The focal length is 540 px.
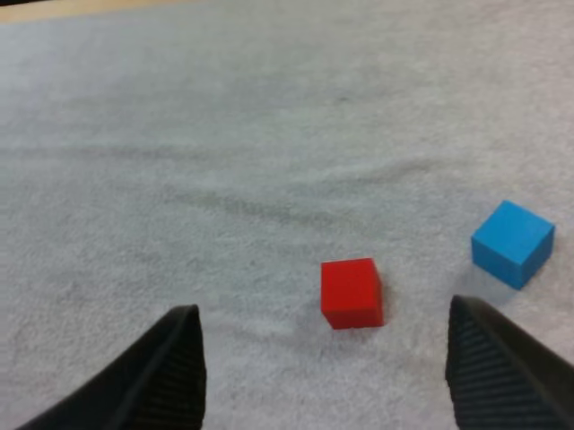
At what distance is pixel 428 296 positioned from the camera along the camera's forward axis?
0.41 meters

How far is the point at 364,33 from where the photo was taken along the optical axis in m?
0.58

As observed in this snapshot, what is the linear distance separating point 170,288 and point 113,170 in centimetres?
16.9

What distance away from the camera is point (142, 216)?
530mm

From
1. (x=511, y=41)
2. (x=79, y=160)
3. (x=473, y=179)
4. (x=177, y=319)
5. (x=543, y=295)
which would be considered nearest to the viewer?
(x=177, y=319)

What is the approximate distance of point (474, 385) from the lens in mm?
104

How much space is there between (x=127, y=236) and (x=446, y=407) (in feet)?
1.05

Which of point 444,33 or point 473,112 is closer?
point 473,112

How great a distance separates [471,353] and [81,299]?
0.45 metres

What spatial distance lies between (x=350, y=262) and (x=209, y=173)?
20.0 cm

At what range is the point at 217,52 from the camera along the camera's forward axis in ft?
2.08

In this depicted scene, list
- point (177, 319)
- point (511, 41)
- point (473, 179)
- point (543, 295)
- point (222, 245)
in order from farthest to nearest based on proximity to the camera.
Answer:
1. point (511, 41)
2. point (222, 245)
3. point (473, 179)
4. point (543, 295)
5. point (177, 319)

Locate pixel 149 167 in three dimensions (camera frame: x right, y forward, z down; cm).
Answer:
(-14.8, 56.3, -5.7)

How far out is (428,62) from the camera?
540 mm

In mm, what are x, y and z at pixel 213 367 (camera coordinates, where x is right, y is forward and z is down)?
(-63, 427, 113)

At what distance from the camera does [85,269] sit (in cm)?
51.3

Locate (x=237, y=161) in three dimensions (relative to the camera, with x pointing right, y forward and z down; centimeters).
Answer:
(-5.5, 53.6, -6.1)

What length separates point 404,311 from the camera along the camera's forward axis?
411 millimetres

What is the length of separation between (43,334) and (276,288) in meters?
0.21

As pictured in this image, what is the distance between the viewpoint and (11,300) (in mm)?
517

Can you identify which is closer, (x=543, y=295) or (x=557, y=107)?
(x=543, y=295)

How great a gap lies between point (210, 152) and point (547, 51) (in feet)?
1.09

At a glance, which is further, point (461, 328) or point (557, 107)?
point (557, 107)
